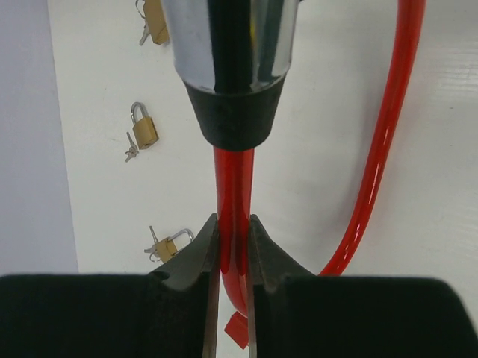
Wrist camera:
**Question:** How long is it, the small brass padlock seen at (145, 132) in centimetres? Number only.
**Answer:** 6.1

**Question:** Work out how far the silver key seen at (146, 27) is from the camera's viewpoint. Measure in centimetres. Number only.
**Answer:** 33.6

